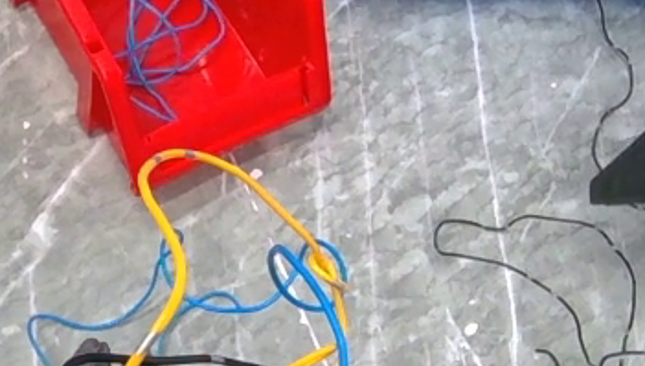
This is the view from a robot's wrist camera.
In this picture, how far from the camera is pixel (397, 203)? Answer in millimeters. roughly 463 mm
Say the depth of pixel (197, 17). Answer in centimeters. roughly 46.8 cm
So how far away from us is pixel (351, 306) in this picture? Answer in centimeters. roughly 42.9 cm
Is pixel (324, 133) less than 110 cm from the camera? yes
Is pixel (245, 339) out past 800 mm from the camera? no
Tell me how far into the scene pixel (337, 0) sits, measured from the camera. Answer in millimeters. roughly 508 mm
